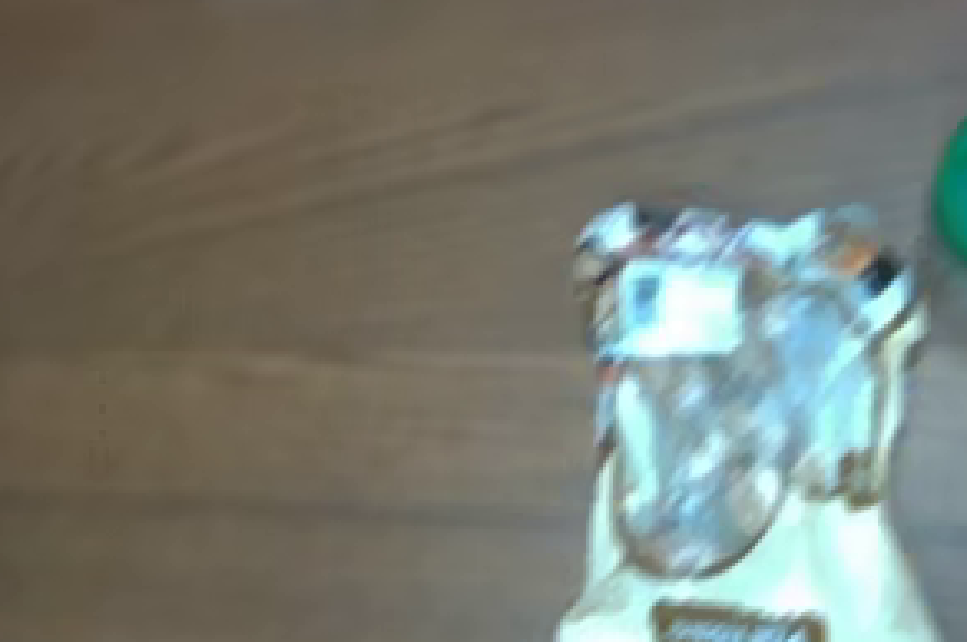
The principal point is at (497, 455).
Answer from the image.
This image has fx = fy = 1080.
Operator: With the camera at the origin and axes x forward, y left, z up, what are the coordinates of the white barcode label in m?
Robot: [0.442, -0.075, 0.064]
